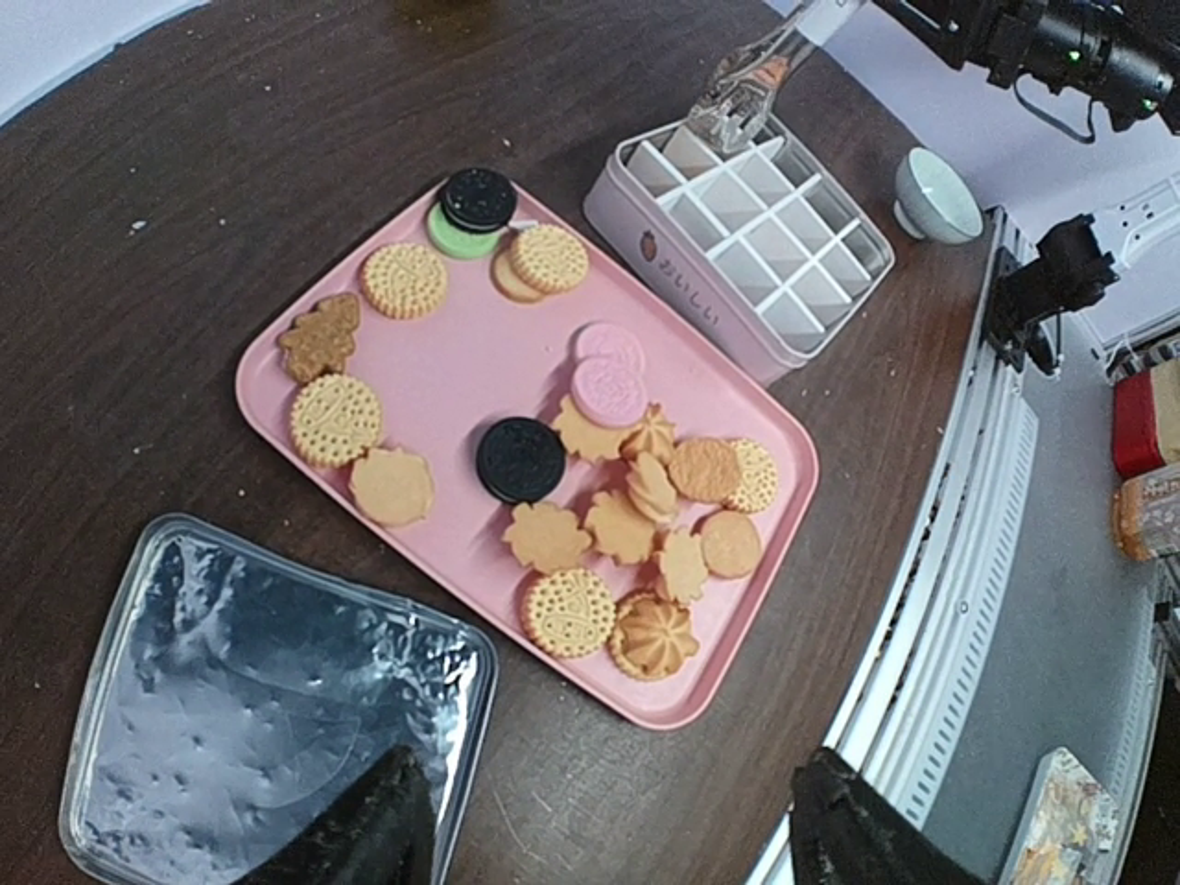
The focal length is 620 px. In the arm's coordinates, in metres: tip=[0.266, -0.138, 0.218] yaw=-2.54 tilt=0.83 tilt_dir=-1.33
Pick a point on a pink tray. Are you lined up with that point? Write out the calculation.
Pink tray: pixel (485, 360)
Spot straight below the gripper: (457, 707)
Offset right in the picture ≈ 0.003 m
Offset up in the picture ≈ 0.185 m
Picture right, in the arm's axes = (cos(yaw), sin(yaw)) = (cos(-2.54), sin(-2.54)) = (-0.824, -0.566)
Picture up, in the arm's axes = (-sin(yaw), cos(yaw)) = (0.566, -0.824)
Move = offset right × picture right + offset up × picture up = 0.003 × (-0.824, -0.566) + 0.185 × (0.566, -0.824) = (0.102, -0.154) m
Target = tip + move = (0.266, -0.138) + (0.102, -0.154) = (0.368, -0.292) m
Length of the move = √(0.102² + (-0.154)²) = 0.185 m
Lined up (within 0.02 m)? 0.185 ≥ 0.02, so no
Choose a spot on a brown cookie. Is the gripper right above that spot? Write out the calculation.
Brown cookie: pixel (546, 542)
Spot straight below the gripper: (457, 707)
Offset right in the picture ≈ 0.039 m
Offset up in the picture ≈ 0.083 m
Picture right, in the arm's axes = (cos(yaw), sin(yaw)) = (cos(-2.54), sin(-2.54)) = (-0.824, -0.566)
Picture up, in the arm's axes = (-sin(yaw), cos(yaw)) = (0.566, -0.824)
Move = offset right × picture right + offset up × picture up = 0.039 × (-0.824, -0.566) + 0.083 × (0.566, -0.824) = (0.015, -0.090) m
Target = tip + move = (0.266, -0.138) + (0.015, -0.090) = (0.281, -0.228) m
Length of the move = √(0.015² + (-0.090)²) = 0.091 m
Lined up (within 0.02 m)? 0.091 ≥ 0.02, so no
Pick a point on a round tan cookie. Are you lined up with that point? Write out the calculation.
Round tan cookie: pixel (338, 406)
Spot straight below the gripper: (457, 707)
Offset right in the picture ≈ -0.071 m
Offset up in the picture ≈ 0.140 m
Picture right, in the arm's axes = (cos(yaw), sin(yaw)) = (cos(-2.54), sin(-2.54)) = (-0.824, -0.566)
Picture up, in the arm's axes = (-sin(yaw), cos(yaw)) = (0.566, -0.824)
Move = offset right × picture right + offset up × picture up = -0.071 × (-0.824, -0.566) + 0.140 × (0.566, -0.824) = (0.138, -0.075) m
Target = tip + move = (0.266, -0.138) + (0.138, -0.075) = (0.404, -0.213) m
Length of the move = √(0.138² + (-0.075)²) = 0.157 m
Lined up (within 0.02 m)? 0.157 ≥ 0.02, so no
